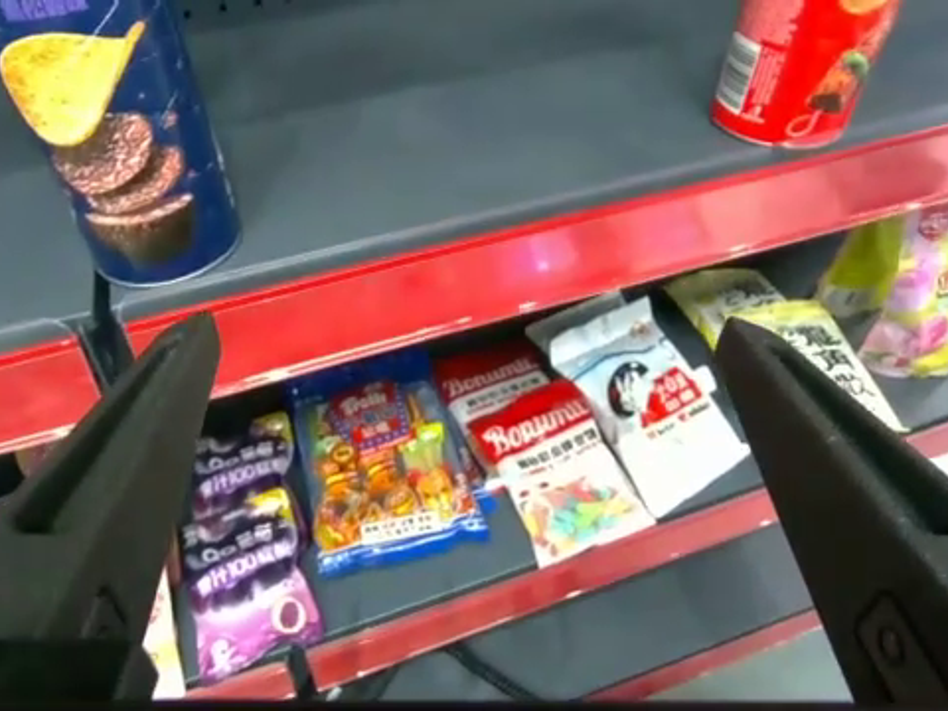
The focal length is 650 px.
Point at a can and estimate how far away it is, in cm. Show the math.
Position in the image: (804, 48)
Edges: (731, 39), (864, 84)
Apparent span = √((864 - 731)² + (84 - 39)²) = 140 px
Physical span ≈ 6.3 cm
Distance = focal length · physical span / apparent span = 650 · 6.3 / 140 = 29.2 cm
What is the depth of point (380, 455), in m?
0.650
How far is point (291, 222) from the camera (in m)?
0.294
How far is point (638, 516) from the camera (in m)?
0.633
